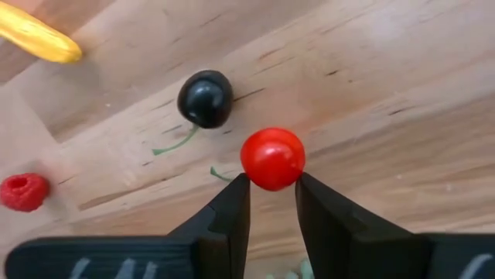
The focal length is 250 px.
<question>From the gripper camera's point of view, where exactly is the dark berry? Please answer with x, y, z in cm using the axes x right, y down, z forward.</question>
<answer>(-1.9, -1.7, 10.3)</answer>
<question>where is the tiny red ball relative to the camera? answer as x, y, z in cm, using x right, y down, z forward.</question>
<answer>(0.8, 0.7, 9.7)</answer>
